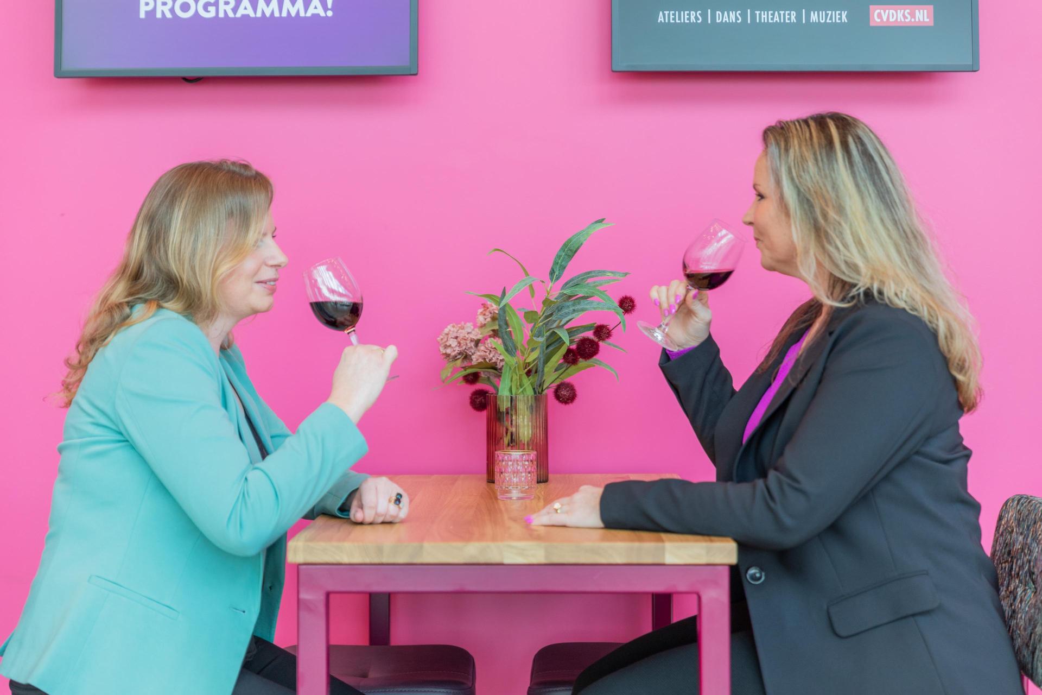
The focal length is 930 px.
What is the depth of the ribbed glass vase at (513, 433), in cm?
177.7
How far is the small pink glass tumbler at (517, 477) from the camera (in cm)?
160.2
